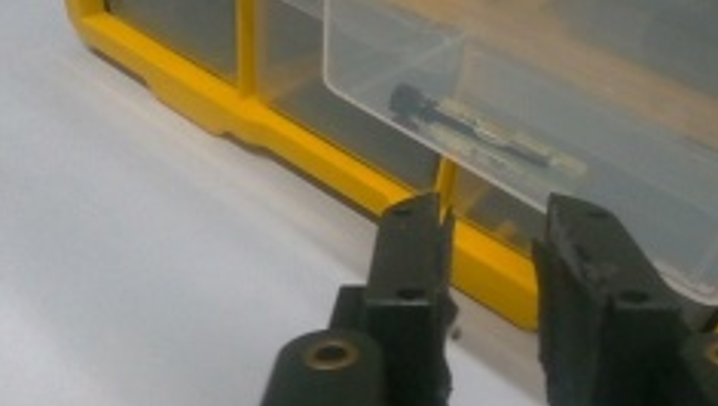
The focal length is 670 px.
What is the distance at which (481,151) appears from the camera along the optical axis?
15.3cm

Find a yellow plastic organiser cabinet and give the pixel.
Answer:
(190,80)

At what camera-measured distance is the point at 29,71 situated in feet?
1.273

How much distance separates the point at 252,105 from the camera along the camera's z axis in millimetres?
339

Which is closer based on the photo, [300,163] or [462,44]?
[462,44]

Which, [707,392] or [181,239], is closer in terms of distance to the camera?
[707,392]

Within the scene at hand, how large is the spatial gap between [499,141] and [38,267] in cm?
20.9

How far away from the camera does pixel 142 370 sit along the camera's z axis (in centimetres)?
24.4

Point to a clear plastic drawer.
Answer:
(637, 65)

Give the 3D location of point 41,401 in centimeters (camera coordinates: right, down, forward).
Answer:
(-10.6, 6.7, 23.2)

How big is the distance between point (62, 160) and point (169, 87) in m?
0.066

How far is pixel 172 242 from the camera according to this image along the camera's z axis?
29.5 cm

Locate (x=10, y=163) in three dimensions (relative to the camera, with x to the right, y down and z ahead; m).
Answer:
(-0.161, -0.018, 0.326)

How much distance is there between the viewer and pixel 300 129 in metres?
0.326

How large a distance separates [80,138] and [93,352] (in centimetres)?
13.5

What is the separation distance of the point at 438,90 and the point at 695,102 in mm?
58

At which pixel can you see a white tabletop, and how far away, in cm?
(10,279), 27.2 cm

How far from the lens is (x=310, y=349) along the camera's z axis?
7.4 centimetres

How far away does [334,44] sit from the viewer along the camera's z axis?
171 mm
